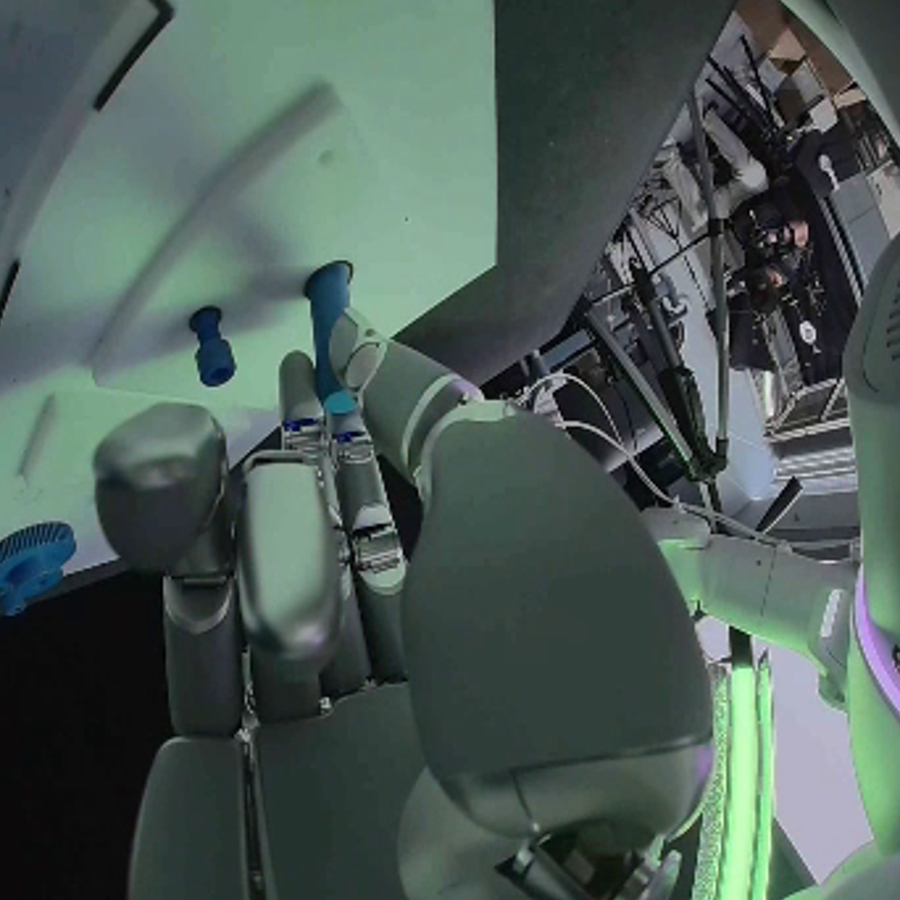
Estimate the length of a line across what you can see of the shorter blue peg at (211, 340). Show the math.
Physical size ≈ 2.2 cm
Opposite edges: (205, 309), (220, 384)
Size in the image = √((220 − 205)² + (384 − 309)²) = 76 px
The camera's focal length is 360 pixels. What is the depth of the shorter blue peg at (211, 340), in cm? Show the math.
Depth = focal length × physical size ÷ size in the image = 360 × 2.2 ÷ 76 = 10.4 cm
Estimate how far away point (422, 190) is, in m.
0.123
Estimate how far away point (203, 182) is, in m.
0.068
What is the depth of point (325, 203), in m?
0.100
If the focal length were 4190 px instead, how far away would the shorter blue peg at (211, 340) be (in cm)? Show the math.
Depth = focal length × physical size ÷ size in the image = 4190 × 2.2 ÷ 76 = 121.3 cm
